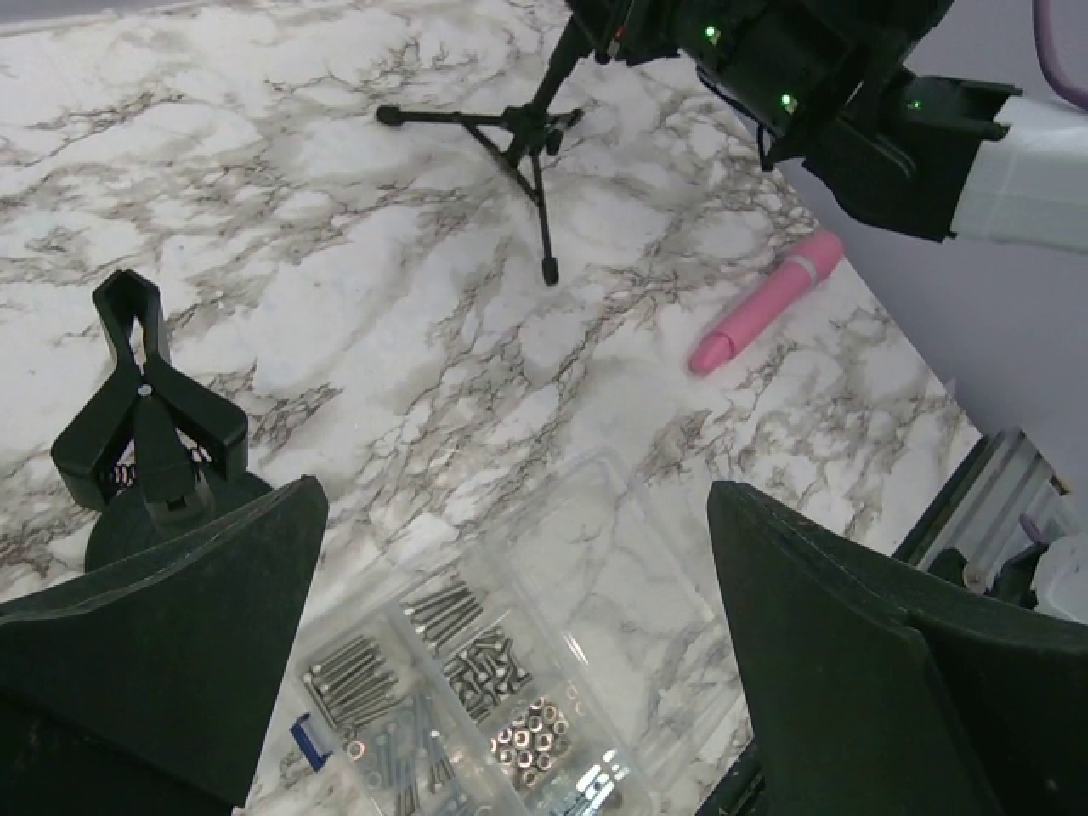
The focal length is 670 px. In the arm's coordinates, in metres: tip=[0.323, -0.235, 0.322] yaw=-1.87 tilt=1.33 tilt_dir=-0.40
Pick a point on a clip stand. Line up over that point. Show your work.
Clip stand: pixel (175, 488)
Spot straight below the gripper: (343, 638)
Gap right in the picture ≈ -0.080 m
Gap up in the picture ≈ 0.020 m
Picture right, in the arm's axes = (cos(yaw), sin(yaw)) = (cos(-1.87), sin(-1.87)) = (-0.295, -0.956)
Picture up, in the arm's axes = (-sin(yaw), cos(yaw)) = (0.956, -0.295)
Move = gap right * picture right + gap up * picture up = -0.080 * (-0.295, -0.956) + 0.020 * (0.956, -0.295) = (0.043, 0.071) m
Target = tip + move = (0.323, -0.235) + (0.043, 0.071) = (0.366, -0.164) m
Length of the move = sqrt(0.043^2 + 0.071^2) = 0.083 m
Already lined up (within 0.02 m)? 0.083 >= 0.02, so no
